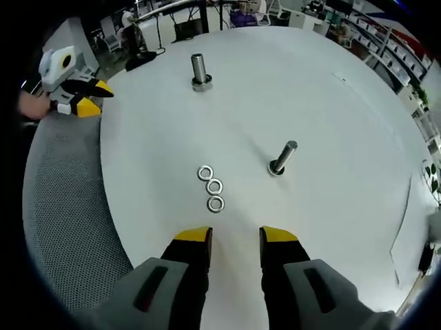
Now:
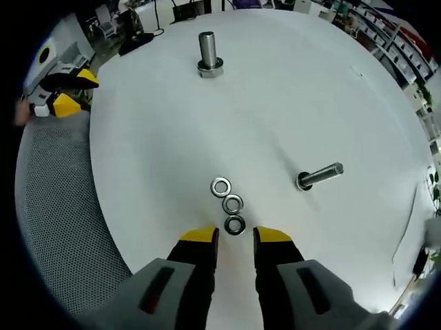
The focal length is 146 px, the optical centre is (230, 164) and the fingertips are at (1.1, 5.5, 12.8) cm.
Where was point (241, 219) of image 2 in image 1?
[222, 199]
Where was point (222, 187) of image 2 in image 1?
[206, 172]
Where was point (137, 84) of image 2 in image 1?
[142, 97]
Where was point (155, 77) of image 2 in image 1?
[157, 91]
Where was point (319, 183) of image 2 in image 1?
[285, 163]
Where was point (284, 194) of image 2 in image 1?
[259, 181]
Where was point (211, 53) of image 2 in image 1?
[202, 71]
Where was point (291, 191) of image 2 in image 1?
[265, 178]
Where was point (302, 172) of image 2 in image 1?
[272, 160]
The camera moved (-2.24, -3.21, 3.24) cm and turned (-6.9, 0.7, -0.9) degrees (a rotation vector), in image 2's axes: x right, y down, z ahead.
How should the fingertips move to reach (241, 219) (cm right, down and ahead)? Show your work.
In image 1: (222, 199)
Lens distortion: small
Without the rotation = (222, 199) rotated by (6.9, -0.7, 0.9) degrees = (220, 181)
Parallax in y = 181 - 219 = -38 px
Pixels from centre = 181 - 164 = 17 px
Depth = (focal length * move down - pixels from centre * move ahead) / parallax = (146 * (-3.21) - 17 * 3.24) / (-38) = (-468.66 - 55.08) / (-38) = -523.74 / (-38) = 13.8 cm
Right of the camera ~ 1.1 cm
Down from the camera ~ 5.5 cm
Offset = (right, down, depth) - fingertips = (1.1, 5.5, 13.8) - (1.1, 5.5, 12.8) = (0.0, 0.0, 1.0) cm
If I closed now, would that point be between the fingertips? maybe
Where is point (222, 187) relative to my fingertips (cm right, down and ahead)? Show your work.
In image 1: (206, 172)
Lens distortion: small
Without the rotation = (206, 172) rotated by (6.9, -0.7, 0.9) degrees = (204, 154)
Parallax in y = 154 - 187 = -33 px
Pixels from centre = 154 - 164 = -10 px
Depth = (focal length * move down - pixels from centre * move ahead) / parallax = (146 * (-3.21) - (-10) * 3.24) / (-33) = (-468.66 - (-32.4)) / (-33) = -436.26 / (-33) = 13.2 cm
Right of the camera = (x - centre x) * depth / focal length = (222 - 230) * 13.2 / 146 = -0.7 cm
Down from the camera = (y - centre y) * depth / focal length = (187 - 164) * 13.2 / 146 = 2.1 cm
Offset = (right, down, depth) - fingertips = (-0.7, 2.1, 13.2) - (1.1, 5.5, 12.8) = (-1.8, -3.4, 0.4) cm
If I closed now, would that point be between the fingertips? no
